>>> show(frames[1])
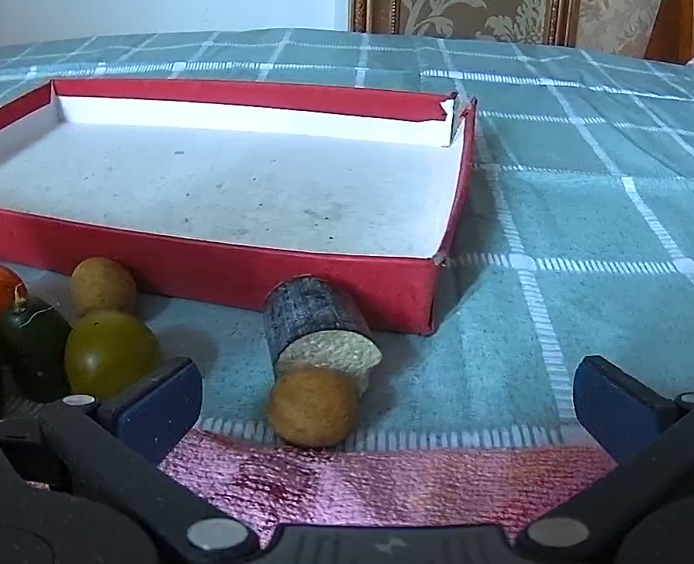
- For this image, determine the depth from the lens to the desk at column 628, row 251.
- 27 centimeters
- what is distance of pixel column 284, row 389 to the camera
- 17 centimeters
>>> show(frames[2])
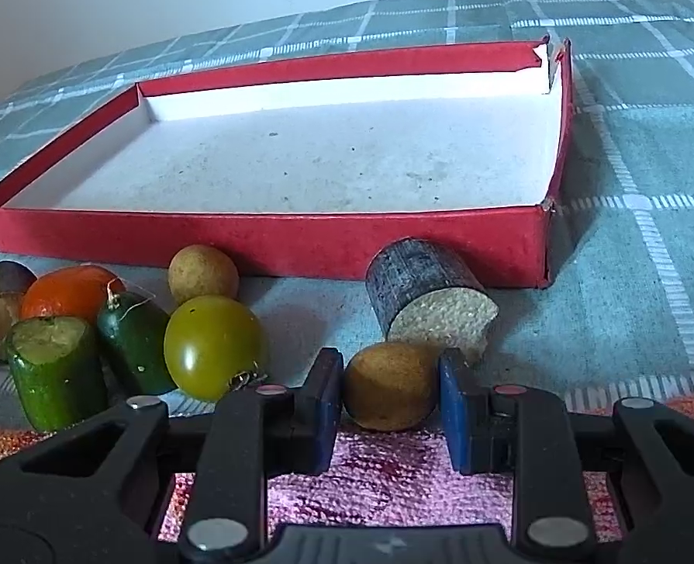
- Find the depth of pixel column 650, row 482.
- 6 centimeters
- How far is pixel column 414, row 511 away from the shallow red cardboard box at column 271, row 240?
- 12 centimeters
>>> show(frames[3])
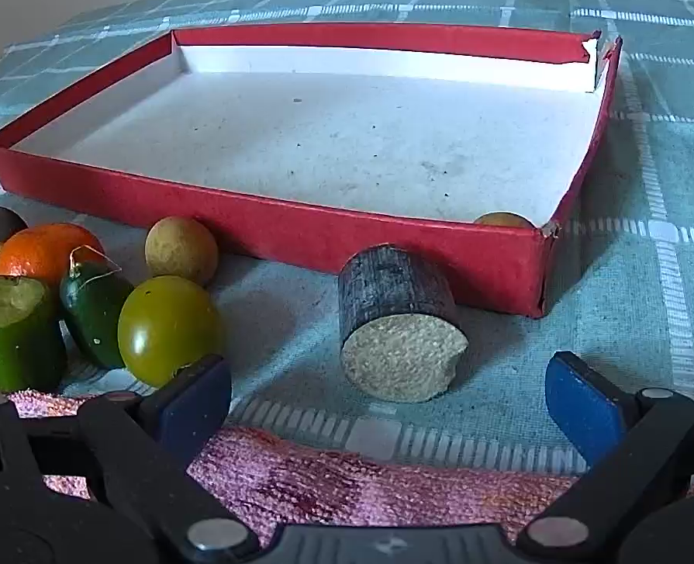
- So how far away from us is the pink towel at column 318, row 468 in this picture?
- 13 centimeters
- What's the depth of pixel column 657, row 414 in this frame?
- 8 centimeters
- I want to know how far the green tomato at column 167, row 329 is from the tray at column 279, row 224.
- 6 centimeters
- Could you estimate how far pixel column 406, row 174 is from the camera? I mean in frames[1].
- 33 centimeters
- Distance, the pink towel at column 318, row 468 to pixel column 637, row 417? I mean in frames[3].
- 7 centimeters
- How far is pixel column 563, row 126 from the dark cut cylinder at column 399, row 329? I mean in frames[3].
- 18 centimeters
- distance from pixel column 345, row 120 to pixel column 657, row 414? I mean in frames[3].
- 25 centimeters
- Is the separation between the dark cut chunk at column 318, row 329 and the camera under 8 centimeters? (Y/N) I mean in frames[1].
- N
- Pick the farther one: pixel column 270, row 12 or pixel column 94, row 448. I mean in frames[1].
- Pixel column 270, row 12
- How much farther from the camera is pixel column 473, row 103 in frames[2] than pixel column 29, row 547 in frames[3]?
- 28 centimeters
